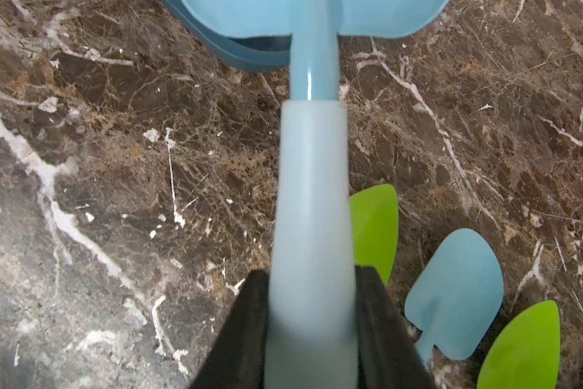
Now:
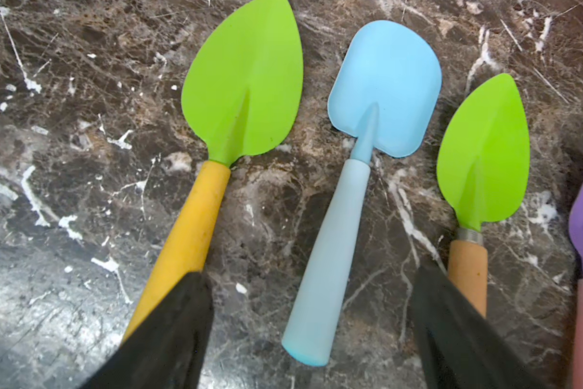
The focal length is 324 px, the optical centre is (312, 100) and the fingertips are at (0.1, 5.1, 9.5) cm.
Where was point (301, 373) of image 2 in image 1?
out of view
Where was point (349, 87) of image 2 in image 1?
[427, 286]
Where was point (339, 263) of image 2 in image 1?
out of view
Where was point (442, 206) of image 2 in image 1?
out of view
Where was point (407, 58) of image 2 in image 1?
[478, 272]
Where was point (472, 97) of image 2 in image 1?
[521, 318]
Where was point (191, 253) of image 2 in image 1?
out of view
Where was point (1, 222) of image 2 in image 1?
[129, 344]
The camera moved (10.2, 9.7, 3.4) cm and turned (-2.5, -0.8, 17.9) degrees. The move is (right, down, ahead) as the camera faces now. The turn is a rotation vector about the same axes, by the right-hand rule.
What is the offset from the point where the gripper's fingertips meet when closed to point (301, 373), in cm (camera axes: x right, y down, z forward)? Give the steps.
In image 1: out of view, so can't triangulate
Depth by eye ≈ 18.6 cm
Right of the camera ≈ -0.7 cm
Down from the camera ≈ 14.6 cm
Offset = (right, down, depth) − fingertips = (-0.7, 14.6, 18.6) − (0.1, 5.1, 9.5) = (-0.8, 9.5, 9.1) cm
Would the fingertips close on that exact spot? no
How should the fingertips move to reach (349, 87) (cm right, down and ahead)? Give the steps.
In image 1: (427, 286)
Lens distortion: small, but non-square pixels can throw off triangulation
Depth by eye ≈ 21.9 cm
Right of the camera = (x − centre x) × depth / focal length = (349 − 312) × 21.9 / 324 = 2.5 cm
Down from the camera = (y − centre y) × depth / focal length = (87 − 100) × 21.9 / 324 = -0.9 cm
Offset = (right, down, depth) − fingertips = (2.5, -0.9, 21.9) − (0.1, 5.1, 9.5) = (2.4, -6.0, 12.4) cm
Would the fingertips close on that exact spot? no
